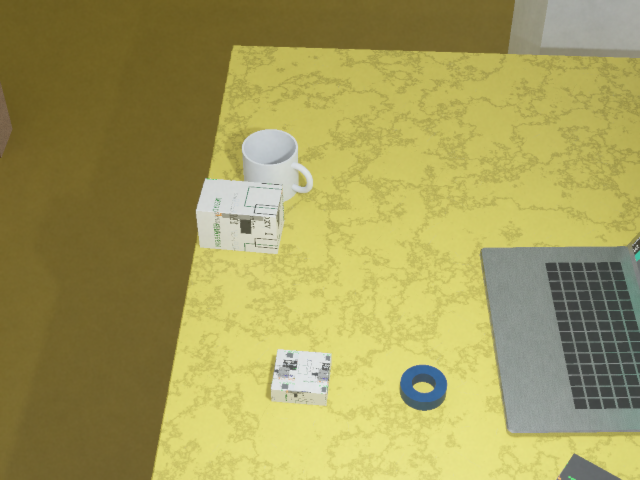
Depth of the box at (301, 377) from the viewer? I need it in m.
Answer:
1.50 metres
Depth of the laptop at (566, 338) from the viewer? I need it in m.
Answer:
1.56 metres
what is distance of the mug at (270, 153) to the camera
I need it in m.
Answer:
1.81 metres
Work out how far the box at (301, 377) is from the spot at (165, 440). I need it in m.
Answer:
0.20 metres
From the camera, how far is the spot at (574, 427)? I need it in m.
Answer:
1.46 metres
